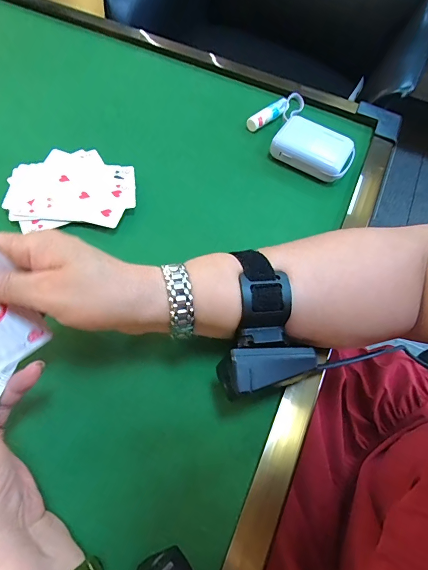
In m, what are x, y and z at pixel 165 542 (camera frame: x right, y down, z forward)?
(-0.032, 0.171, 0.232)

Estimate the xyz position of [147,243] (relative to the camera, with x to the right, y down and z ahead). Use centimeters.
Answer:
(-6.6, -4.1, 34.8)

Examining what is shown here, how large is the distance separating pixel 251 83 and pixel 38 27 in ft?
1.03

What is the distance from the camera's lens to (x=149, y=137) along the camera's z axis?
40.9 cm

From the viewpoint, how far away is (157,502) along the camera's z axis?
0.24 metres

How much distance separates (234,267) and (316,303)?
0.06m

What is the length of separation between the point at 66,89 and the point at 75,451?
41.8 cm

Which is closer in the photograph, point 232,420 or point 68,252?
point 68,252

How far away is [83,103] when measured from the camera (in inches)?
16.97

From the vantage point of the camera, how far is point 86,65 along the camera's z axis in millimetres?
463

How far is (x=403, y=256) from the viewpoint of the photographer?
26.1 centimetres

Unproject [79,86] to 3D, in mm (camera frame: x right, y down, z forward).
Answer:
(-171, -253, 446)

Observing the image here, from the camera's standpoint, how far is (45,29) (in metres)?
0.50

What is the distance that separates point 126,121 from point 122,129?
0.01m

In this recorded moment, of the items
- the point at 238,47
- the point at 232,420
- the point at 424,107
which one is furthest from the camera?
the point at 424,107

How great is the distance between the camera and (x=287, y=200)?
385 mm

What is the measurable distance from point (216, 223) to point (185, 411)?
188 mm

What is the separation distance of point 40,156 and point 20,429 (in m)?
0.28

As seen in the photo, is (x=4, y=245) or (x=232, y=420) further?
(x=232, y=420)

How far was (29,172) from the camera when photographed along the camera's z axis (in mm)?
363

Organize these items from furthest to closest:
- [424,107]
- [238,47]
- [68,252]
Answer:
[424,107] → [238,47] → [68,252]

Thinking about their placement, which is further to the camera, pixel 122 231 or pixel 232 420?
pixel 122 231

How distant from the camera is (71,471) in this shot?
0.813 ft
